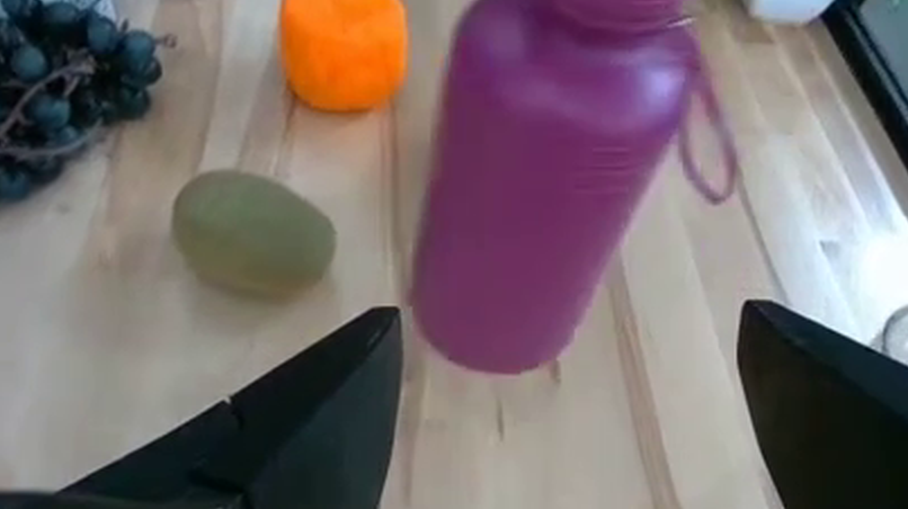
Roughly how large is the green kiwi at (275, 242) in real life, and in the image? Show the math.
Actual size ≈ 6.9 cm
Endpoints: (175, 209), (331, 261)
Size in pixels = √((331 − 175)² + (261 − 209)²) = 164 px
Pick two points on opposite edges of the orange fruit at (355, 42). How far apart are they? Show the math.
Actual size ≈ 6.6 cm
Endpoints: (280, 42), (406, 42)
Size in pixels = 406 − 280 = 126 px
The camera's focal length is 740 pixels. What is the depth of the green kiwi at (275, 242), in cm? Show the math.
Depth = focal length × actual size / size in pixels = 740 × 6.9 / 164 = 31.1 cm
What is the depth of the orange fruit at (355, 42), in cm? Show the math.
Depth = focal length × actual size / size in pixels = 740 × 6.6 / 126 = 38.8 cm
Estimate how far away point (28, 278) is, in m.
0.316
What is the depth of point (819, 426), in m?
0.084
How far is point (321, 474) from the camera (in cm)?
7.3
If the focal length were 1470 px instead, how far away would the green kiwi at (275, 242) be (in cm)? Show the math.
Depth = focal length × actual size / size in pixels = 1470 × 6.9 / 164 = 61.8 cm
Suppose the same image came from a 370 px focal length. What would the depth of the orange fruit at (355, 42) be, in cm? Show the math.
Depth = focal length × actual size / size in pixels = 370 × 6.6 / 126 = 19.4 cm
